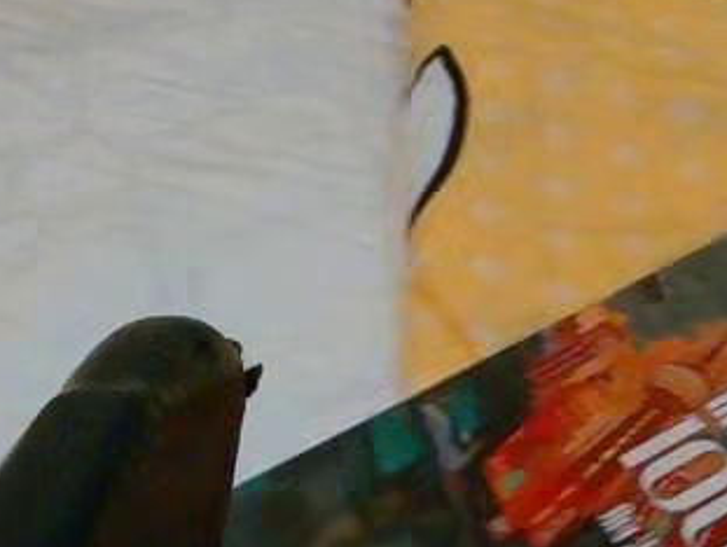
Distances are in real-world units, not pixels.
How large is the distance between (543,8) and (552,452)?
0.764 feet

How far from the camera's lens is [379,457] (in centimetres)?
26.6

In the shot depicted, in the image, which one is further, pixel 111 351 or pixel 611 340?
pixel 611 340

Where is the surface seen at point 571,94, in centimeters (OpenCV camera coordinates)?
(8.2, -7.0, 36.3)

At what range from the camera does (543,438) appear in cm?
25.1

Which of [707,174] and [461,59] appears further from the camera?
[461,59]

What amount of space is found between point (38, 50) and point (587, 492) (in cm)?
46.7

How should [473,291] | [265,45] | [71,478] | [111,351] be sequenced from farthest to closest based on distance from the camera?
[265,45] → [473,291] → [111,351] → [71,478]

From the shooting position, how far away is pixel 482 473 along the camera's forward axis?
9.83 inches

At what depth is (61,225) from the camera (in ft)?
1.42

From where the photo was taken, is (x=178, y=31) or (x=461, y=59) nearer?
(x=461, y=59)

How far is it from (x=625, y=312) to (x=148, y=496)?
0.727 ft

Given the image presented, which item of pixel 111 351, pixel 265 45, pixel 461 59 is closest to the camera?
pixel 111 351

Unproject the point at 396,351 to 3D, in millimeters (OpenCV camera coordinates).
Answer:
(12, 26, 318)

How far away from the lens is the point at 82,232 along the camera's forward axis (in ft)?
1.39

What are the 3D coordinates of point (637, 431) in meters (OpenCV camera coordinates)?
(0.073, 0.042, 0.243)

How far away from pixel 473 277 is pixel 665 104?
108mm

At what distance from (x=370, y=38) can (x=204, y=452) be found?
1.439 ft

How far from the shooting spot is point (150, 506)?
0.08 m

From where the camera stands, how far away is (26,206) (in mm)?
451

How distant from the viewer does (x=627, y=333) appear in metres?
0.27

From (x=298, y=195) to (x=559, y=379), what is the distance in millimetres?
176

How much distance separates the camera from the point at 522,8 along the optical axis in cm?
41.3
